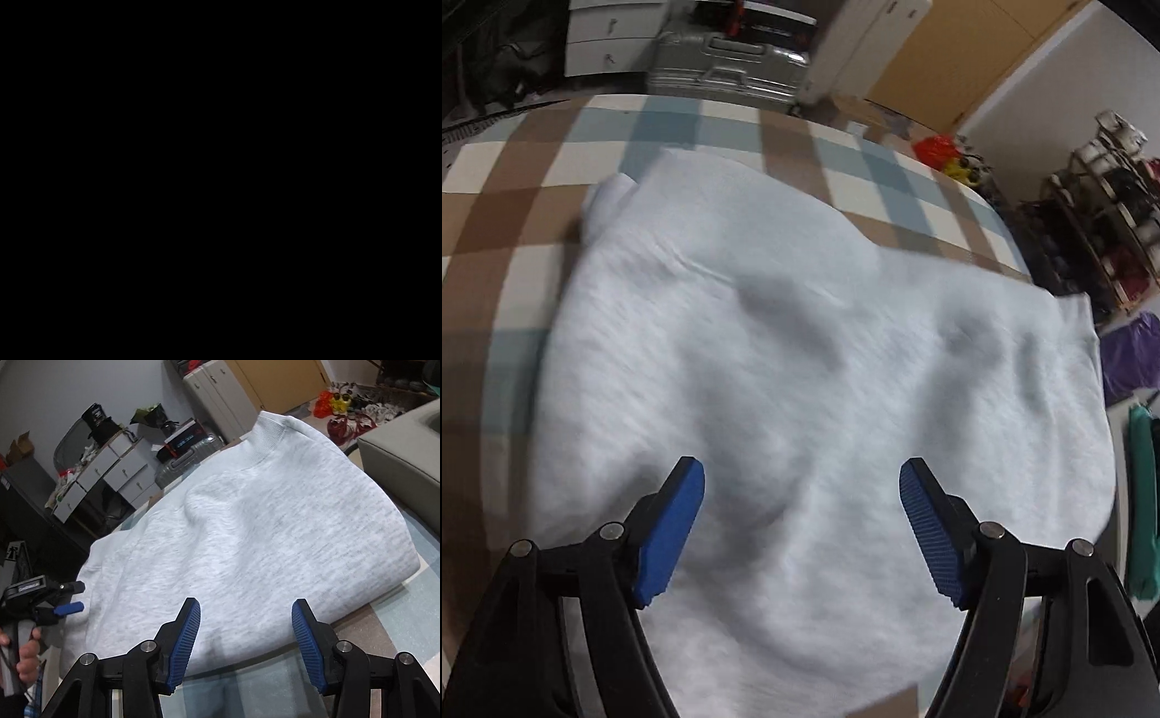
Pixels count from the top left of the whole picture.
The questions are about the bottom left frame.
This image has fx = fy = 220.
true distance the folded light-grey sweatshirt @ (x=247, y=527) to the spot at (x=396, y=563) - 13.8 centimetres
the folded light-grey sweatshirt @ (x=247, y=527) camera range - 21.1 centimetres
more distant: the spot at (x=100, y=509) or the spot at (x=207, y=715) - The spot at (x=100, y=509)
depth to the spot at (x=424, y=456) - 11.5 centimetres
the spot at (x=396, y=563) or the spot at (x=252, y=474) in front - The spot at (x=396, y=563)
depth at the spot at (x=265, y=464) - 26.1 centimetres
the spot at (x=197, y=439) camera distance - 117.0 centimetres
